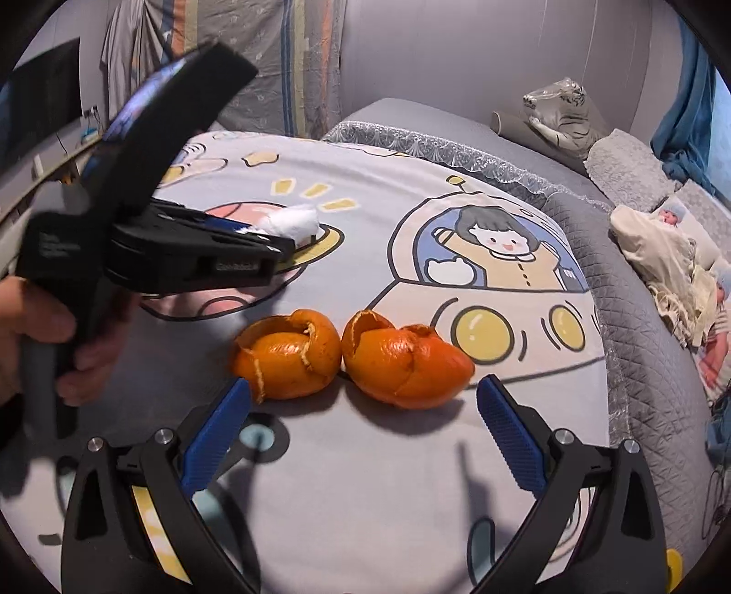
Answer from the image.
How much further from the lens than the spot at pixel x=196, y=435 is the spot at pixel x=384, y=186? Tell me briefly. Around 23.5cm, I think.
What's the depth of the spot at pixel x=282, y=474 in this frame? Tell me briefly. 11.0cm.
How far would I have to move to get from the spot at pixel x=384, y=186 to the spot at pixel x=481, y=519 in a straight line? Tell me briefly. Estimated: 31.3cm.
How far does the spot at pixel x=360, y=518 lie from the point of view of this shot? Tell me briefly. Around 9.8cm.
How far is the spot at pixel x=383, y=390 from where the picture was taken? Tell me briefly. About 12.5cm from the camera.
